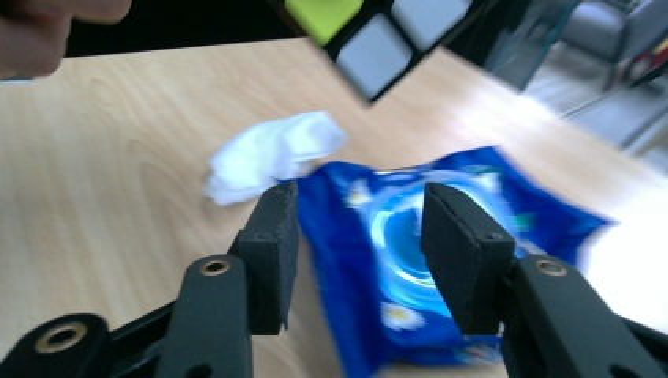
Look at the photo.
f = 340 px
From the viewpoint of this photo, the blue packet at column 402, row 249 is 0.198m away.
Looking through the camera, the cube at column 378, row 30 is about 0.116m away.
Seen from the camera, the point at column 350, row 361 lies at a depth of 0.143m.
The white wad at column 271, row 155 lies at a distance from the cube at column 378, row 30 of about 0.136m.
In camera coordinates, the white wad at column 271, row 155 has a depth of 0.236m.
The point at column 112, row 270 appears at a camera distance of 0.180m.
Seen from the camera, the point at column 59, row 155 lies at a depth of 0.231m.
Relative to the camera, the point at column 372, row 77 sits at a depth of 0.123m.
